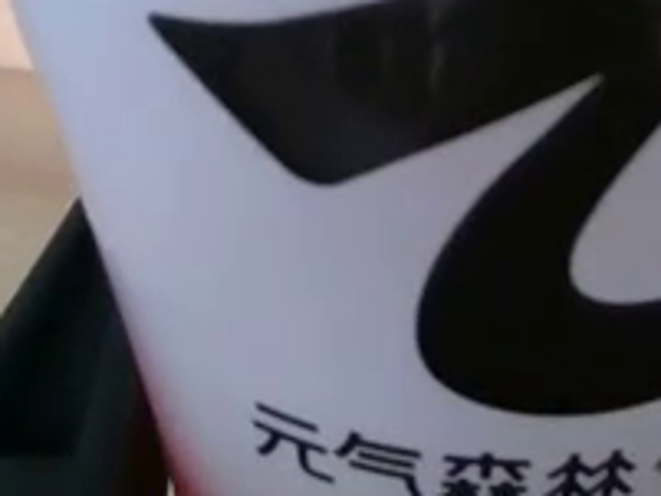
Input: what is distance of the point at (93, 60) to the camera
Use a full sentence.
Output: Relative to the camera, the point at (93, 60) sits at a depth of 61 millimeters.
Input: From where this photo was taken, how far away is the point at (64, 64)? Use a full sentence.
Output: The camera sees the point at (64, 64) at a depth of 64 millimeters.
Input: 100 millimeters: is the point at (258, 293) farther than that from the camera?
Output: No.
Input: How far do you reckon the point at (93, 60) is from the point at (422, 241)? Use a full sentence.
Output: Taking depth into account, the point at (93, 60) and the point at (422, 241) are 21 millimeters apart.
Input: Estimate the distance between the camera and the point at (198, 362). Use a full sentence.
Output: The distance between the lens and the point at (198, 362) is 76 millimeters.
Input: Out of the point at (97, 435) and the point at (422, 241), which one is the farther away? Use a full sentence.
Output: Checking the point at (97, 435) against the point at (422, 241), the farther from the camera turns out to be the point at (97, 435).
Input: From this vantage point, how far off is the point at (527, 339)? Use a full sentence.
Output: The scene depth at the point at (527, 339) is 65 millimeters.
Input: How far do you reckon the point at (198, 362) is from the point at (258, 293)? Use a full sentence.
Output: distance from the point at (198, 362) to the point at (258, 293) is roughly 11 millimeters
